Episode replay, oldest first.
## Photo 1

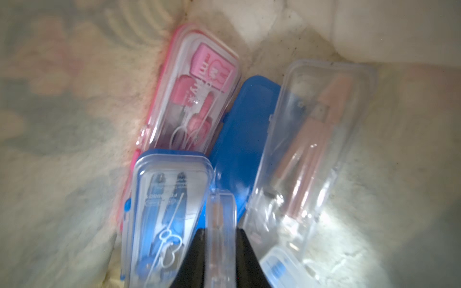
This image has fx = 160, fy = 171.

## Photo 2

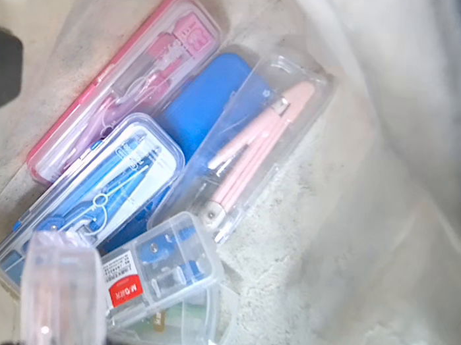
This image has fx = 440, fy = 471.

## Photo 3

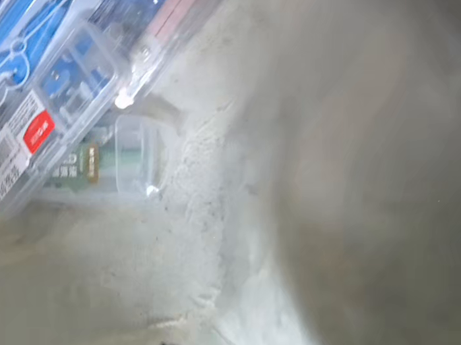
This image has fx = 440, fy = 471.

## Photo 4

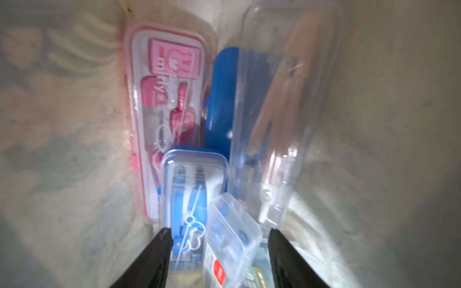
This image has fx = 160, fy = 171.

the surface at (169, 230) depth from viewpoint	9 centimeters
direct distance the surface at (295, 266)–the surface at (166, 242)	6 centimeters
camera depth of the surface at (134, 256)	24 centimeters
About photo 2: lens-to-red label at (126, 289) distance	28 centimeters
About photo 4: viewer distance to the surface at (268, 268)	16 centimeters
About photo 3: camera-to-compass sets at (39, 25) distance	21 centimeters
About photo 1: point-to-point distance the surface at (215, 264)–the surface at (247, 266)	2 centimeters
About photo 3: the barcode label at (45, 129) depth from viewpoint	22 centimeters
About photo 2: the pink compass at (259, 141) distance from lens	29 centimeters
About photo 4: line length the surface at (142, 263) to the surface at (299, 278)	6 centimeters
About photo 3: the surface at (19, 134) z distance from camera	22 centimeters
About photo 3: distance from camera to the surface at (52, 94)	21 centimeters
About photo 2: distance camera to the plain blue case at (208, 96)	29 centimeters
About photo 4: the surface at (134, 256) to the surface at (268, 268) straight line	20 centimeters
